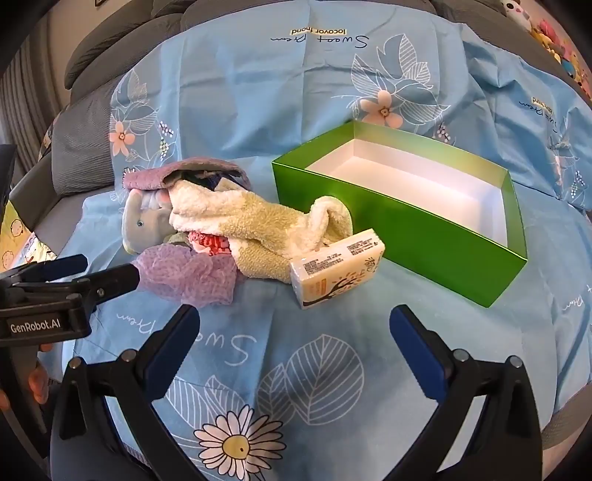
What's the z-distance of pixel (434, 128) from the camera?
321 mm from the camera.
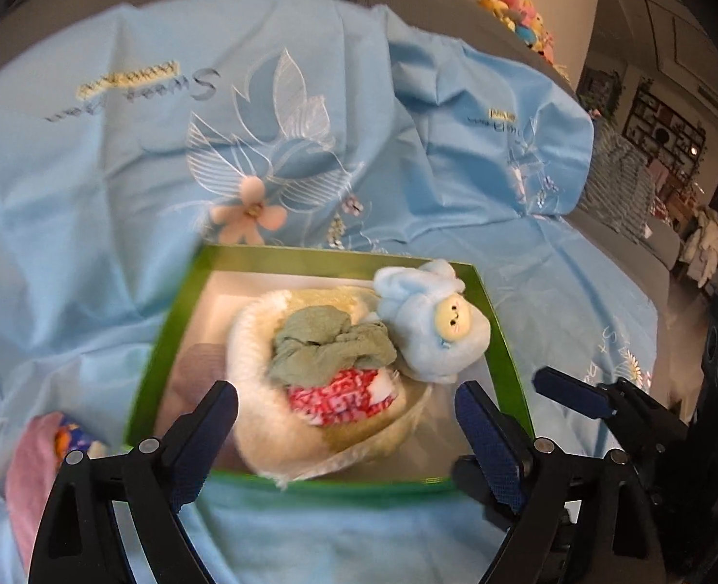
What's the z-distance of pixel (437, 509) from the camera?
179 mm from the camera.
